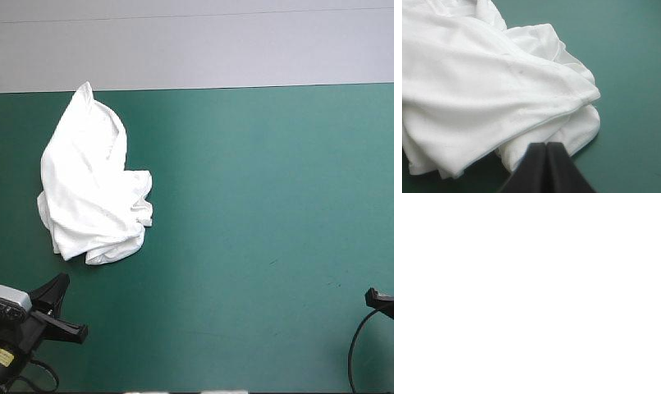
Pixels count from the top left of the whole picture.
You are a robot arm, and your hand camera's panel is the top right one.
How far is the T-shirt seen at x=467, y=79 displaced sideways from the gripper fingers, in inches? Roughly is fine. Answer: 3 to the left
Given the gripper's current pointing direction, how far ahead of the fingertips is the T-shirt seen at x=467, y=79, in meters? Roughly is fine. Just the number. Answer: 0.17
